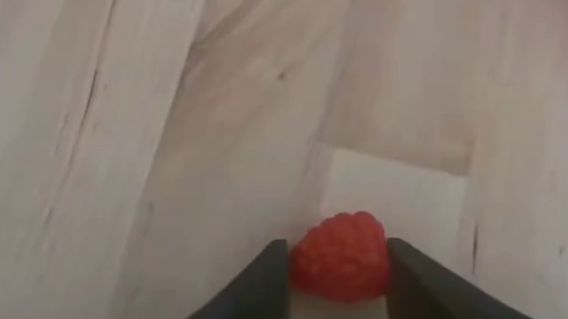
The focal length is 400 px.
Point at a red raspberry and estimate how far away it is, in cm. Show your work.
Position in the image: (340, 246)
Edge pixels: (340, 213), (340, 302)
Size in pixels = 302 - 213 = 89 px
Actual size ≈ 2.2 cm
Depth = focal length × actual size / size in pixels = 400 × 2.2 / 89 = 9.9 cm
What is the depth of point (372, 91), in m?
0.119
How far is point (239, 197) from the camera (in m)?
0.113
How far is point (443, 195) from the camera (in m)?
0.113
